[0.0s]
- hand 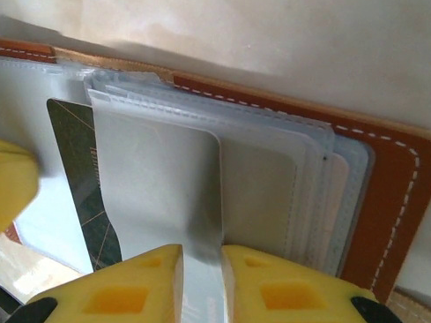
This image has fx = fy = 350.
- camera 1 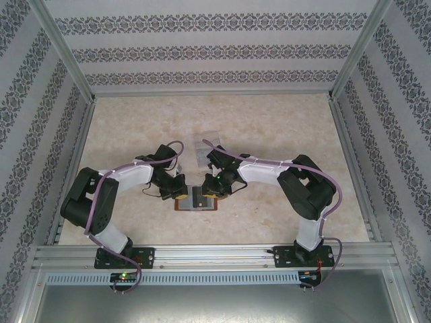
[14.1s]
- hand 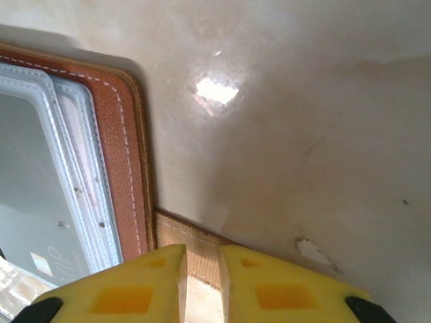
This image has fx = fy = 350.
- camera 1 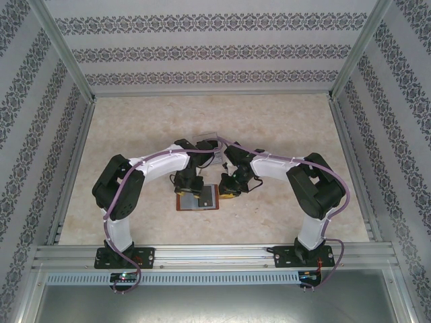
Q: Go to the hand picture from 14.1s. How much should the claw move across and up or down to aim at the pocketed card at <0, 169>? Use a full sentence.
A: To face the pocketed card at <0, 169> head-on, the hand should translate 6.4 cm to the left and 1.4 cm up.
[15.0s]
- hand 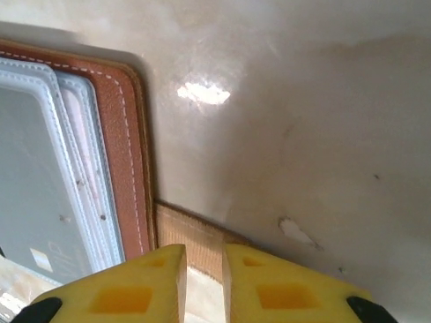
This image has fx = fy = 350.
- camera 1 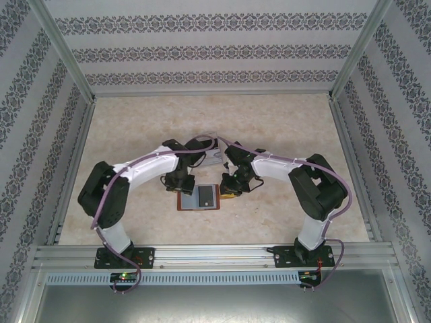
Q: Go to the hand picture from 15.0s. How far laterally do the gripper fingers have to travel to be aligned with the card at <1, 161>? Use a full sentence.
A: In the left-right direction, the card at <1, 161> is displaced from the claw by 6.4 cm to the left.
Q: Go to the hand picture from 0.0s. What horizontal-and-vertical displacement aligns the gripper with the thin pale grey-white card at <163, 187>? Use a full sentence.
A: In the wrist camera view, aligning the jaws with the thin pale grey-white card at <163, 187> takes a move of 1.1 cm to the left and 2.0 cm up.
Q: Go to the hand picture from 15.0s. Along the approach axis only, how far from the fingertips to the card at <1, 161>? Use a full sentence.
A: The forward offset of the card at <1, 161> from the gripper's fingertips along the tool axis is 2.5 cm.
